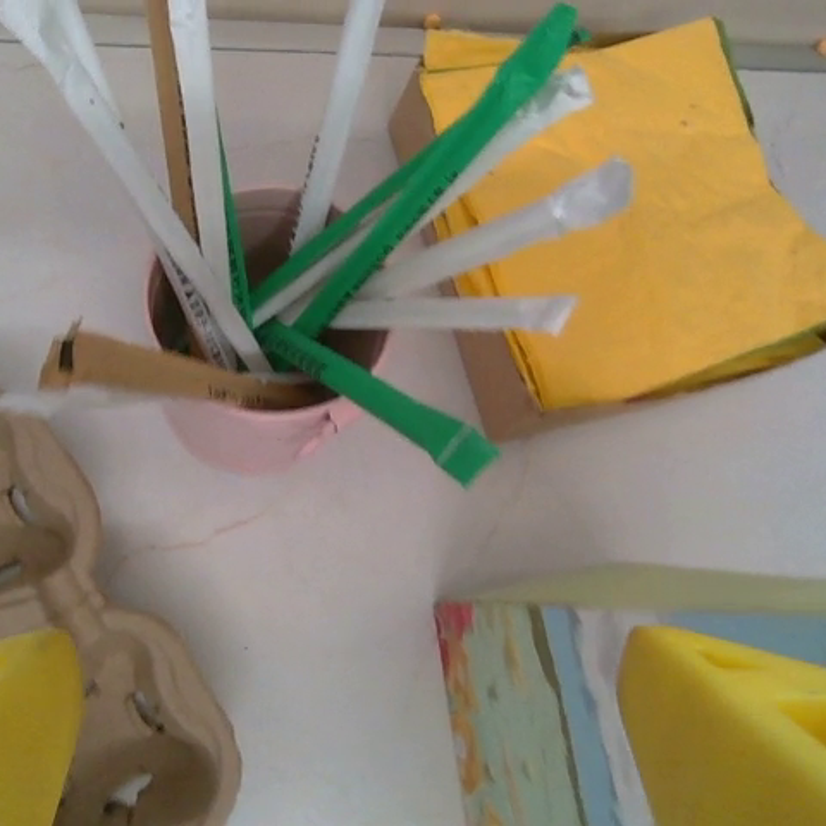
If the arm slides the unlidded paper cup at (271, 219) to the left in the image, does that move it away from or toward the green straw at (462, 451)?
away from

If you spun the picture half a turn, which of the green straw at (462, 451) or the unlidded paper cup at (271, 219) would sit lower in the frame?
the unlidded paper cup

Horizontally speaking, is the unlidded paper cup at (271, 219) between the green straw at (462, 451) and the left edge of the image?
yes

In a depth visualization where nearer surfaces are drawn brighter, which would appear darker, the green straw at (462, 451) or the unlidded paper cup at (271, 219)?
the unlidded paper cup

